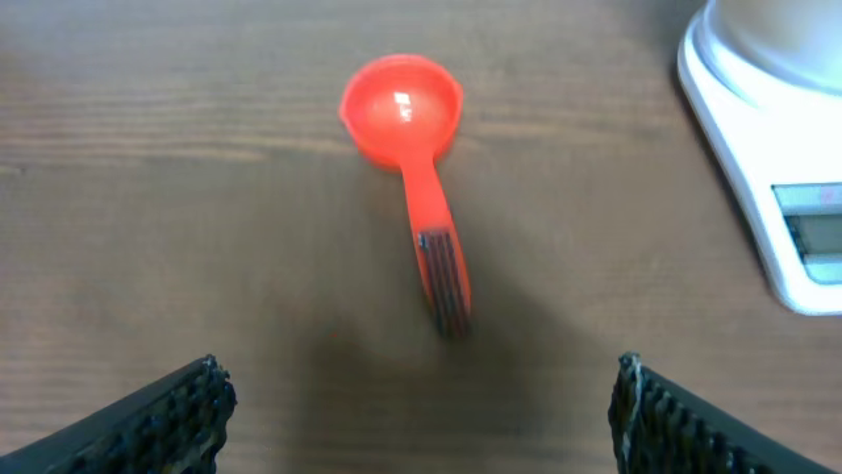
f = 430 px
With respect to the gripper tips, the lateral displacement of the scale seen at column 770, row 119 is 7.2 inches right.
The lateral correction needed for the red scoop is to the left.
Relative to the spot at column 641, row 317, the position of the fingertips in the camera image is lower.
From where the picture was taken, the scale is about 8.8 inches away.
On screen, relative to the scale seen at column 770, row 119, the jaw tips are lower.
